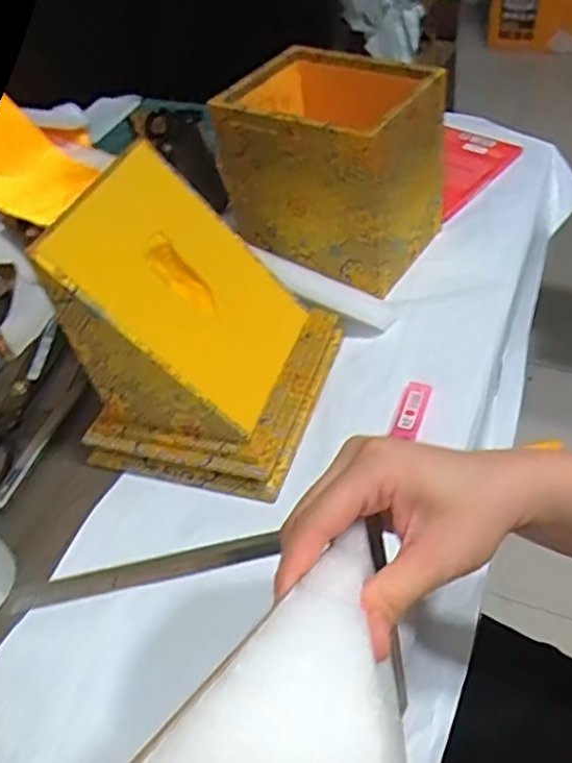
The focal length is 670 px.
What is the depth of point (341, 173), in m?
0.61
